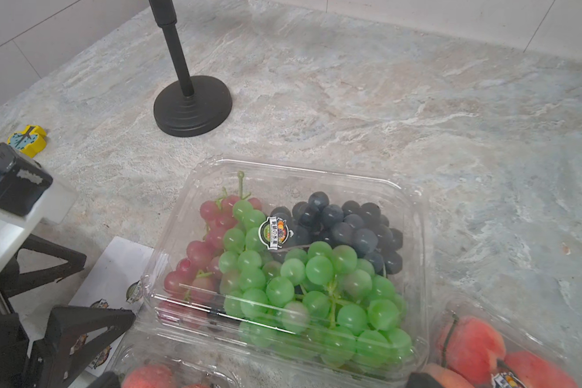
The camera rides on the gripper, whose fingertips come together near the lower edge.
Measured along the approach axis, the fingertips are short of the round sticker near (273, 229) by twelve centimetres.
